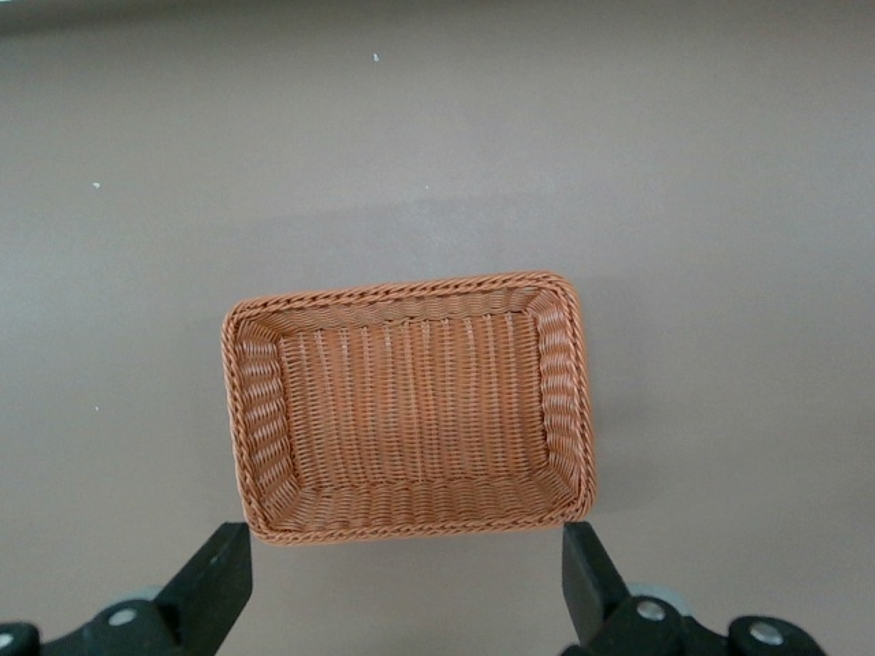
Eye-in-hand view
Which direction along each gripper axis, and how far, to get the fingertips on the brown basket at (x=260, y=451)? Left 168 mm; down 84 mm; forward 346 mm
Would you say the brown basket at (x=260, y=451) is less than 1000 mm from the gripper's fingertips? Yep
